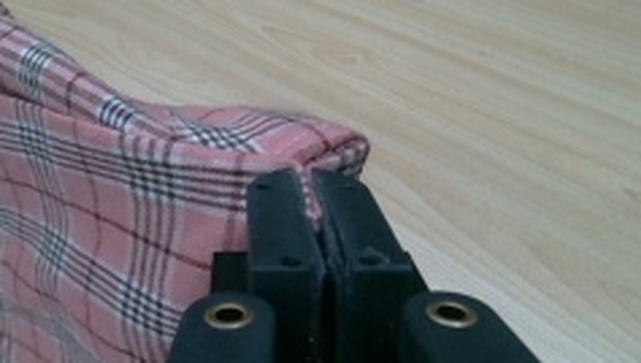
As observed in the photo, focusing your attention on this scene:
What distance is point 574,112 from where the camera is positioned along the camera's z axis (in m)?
0.323

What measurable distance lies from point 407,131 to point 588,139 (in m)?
0.088

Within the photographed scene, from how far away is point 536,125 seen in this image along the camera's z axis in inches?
12.47

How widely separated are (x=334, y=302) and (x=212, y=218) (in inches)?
2.08

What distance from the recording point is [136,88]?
1.085ft

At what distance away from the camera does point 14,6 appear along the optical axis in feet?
1.270

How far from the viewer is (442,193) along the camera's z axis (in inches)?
11.23

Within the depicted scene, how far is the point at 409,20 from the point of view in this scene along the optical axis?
377mm

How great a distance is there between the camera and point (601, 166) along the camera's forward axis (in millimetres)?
299

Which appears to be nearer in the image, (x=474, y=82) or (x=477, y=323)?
(x=477, y=323)

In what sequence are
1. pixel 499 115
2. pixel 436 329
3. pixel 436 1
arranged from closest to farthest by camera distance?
pixel 436 329, pixel 499 115, pixel 436 1

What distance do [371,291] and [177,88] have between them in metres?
0.278

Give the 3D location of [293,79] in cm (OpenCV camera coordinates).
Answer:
(-1.6, -5.8, 33.8)

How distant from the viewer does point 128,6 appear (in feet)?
1.271

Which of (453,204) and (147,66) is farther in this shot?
(147,66)

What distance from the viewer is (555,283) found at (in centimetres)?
25.5

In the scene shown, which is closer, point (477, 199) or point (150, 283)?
point (150, 283)

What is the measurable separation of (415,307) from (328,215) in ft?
0.082

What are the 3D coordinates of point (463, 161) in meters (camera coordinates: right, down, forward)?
(0.069, -0.010, 0.299)

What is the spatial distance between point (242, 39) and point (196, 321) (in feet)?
1.035

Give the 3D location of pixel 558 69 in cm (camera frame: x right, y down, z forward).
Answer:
(13.2, -6.3, 34.7)

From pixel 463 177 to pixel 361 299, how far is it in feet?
0.738

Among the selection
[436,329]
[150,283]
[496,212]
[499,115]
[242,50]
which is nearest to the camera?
[436,329]
